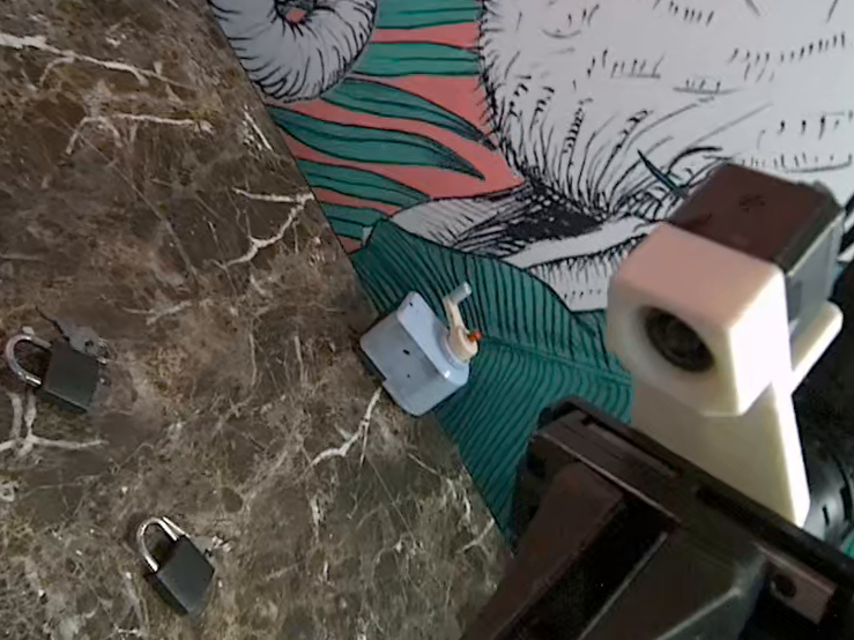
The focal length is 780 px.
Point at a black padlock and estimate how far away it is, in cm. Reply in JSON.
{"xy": [178, 565], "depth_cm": 43.0}
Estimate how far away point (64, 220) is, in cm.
48.5
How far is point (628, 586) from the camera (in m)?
0.191
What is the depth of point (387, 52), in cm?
77.0
